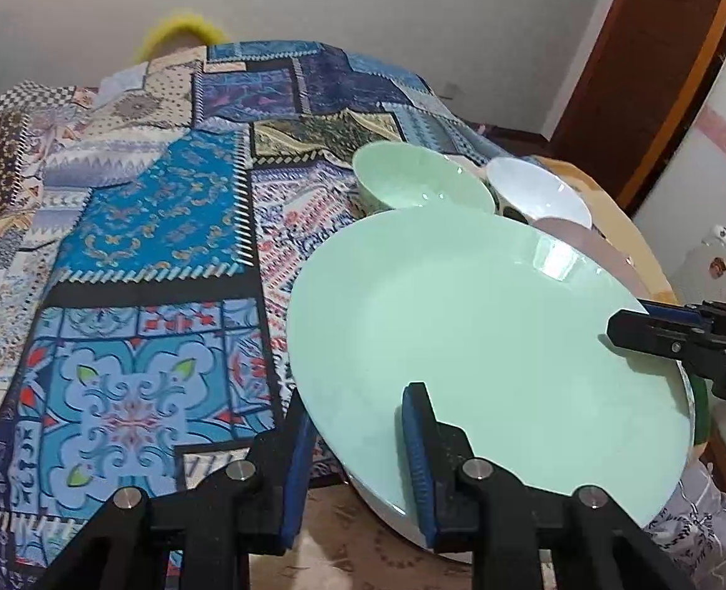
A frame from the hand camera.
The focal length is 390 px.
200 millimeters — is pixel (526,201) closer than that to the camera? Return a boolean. False
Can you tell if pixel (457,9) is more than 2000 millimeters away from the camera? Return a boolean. False
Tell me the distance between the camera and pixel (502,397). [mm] 142 millimeters.
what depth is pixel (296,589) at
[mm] 150 millimeters.
